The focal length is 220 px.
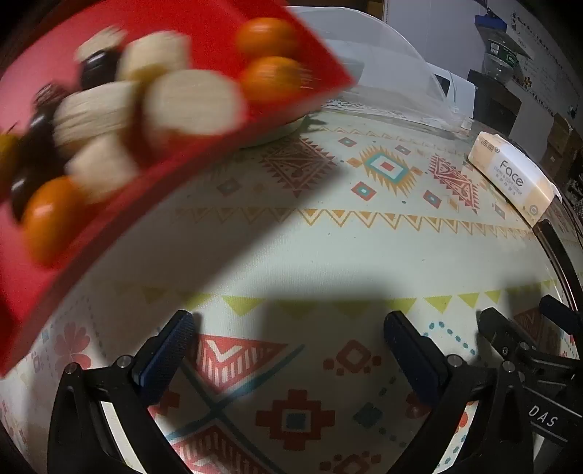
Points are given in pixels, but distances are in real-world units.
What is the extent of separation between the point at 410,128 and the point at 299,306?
0.323 m

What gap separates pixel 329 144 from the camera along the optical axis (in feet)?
0.737

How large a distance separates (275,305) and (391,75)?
15.11 inches

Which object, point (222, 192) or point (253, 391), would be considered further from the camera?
point (222, 192)

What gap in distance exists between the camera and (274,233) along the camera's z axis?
0.496 feet

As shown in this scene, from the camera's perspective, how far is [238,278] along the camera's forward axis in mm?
131

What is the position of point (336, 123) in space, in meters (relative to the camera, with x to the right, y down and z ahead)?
(0.062, -0.166, 0.263)

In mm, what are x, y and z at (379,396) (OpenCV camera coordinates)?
(46, 76, 89)

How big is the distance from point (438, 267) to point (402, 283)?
0.118 ft

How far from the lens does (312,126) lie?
0.255 meters

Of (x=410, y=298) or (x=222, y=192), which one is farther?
(x=222, y=192)

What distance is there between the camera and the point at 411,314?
4.54 inches

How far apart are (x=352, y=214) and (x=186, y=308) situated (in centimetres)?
13.1

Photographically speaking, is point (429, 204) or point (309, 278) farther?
point (429, 204)

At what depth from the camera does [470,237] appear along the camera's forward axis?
0.150 m

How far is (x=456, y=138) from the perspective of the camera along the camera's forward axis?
0.283 meters

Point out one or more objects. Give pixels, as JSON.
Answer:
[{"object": "red tray", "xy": [218, 22]}]

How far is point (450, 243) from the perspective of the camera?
0.147 meters
